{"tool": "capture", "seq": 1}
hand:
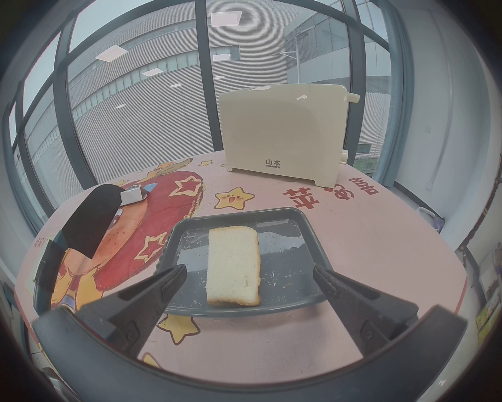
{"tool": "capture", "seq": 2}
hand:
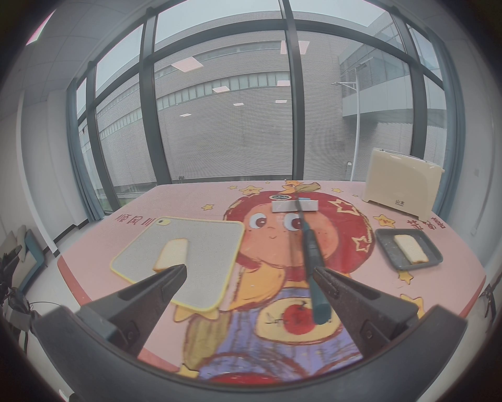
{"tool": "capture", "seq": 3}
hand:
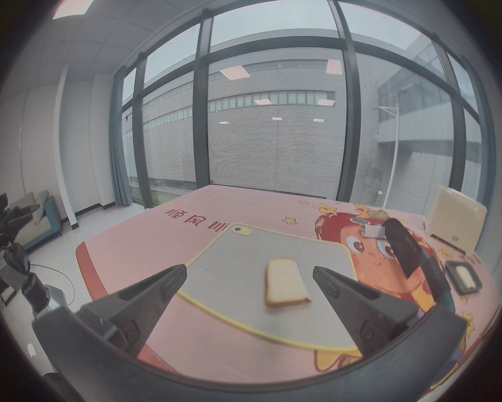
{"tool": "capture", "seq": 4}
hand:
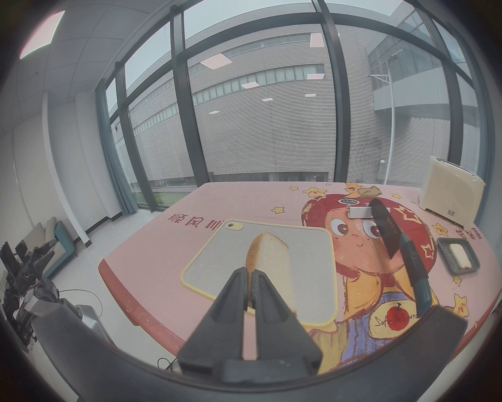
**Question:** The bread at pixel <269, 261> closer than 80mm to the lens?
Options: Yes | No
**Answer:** No

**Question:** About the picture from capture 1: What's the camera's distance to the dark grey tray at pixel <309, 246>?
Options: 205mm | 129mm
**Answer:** 129mm

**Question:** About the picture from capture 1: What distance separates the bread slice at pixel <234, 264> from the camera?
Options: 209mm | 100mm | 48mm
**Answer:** 100mm

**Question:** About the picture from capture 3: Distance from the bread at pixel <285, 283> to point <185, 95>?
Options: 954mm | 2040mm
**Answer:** 2040mm

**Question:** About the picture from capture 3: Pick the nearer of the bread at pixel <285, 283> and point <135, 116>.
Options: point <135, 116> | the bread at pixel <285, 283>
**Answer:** the bread at pixel <285, 283>

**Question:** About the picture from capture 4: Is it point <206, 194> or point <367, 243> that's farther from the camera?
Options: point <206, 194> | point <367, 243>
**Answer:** point <206, 194>

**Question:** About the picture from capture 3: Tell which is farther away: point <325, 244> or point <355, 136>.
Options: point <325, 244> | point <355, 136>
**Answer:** point <355, 136>

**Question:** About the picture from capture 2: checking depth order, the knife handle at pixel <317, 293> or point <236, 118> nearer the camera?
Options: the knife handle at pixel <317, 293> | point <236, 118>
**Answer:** the knife handle at pixel <317, 293>

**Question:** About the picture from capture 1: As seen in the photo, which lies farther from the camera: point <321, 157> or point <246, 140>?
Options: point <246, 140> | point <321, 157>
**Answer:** point <246, 140>

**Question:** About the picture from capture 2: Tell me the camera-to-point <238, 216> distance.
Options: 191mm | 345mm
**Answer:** 345mm

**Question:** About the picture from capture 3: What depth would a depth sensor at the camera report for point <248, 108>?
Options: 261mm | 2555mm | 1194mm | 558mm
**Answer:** 1194mm

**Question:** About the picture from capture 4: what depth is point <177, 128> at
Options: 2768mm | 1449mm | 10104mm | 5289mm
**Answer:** 1449mm

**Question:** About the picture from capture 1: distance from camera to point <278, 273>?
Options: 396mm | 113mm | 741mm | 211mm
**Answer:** 113mm

